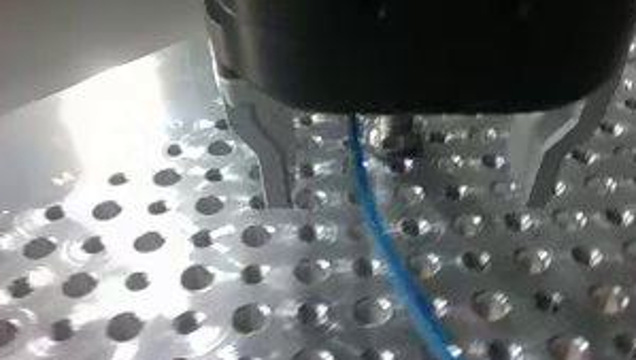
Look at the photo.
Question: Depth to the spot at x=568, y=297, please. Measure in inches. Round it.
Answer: 6 inches.

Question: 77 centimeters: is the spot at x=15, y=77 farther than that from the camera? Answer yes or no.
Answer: Yes.

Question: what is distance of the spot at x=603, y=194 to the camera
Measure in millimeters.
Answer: 183 millimeters.

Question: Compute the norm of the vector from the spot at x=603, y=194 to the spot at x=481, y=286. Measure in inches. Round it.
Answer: 2 inches.

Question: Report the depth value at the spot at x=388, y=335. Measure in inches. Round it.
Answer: 6 inches.

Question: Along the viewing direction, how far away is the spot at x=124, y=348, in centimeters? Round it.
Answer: 15 centimeters.

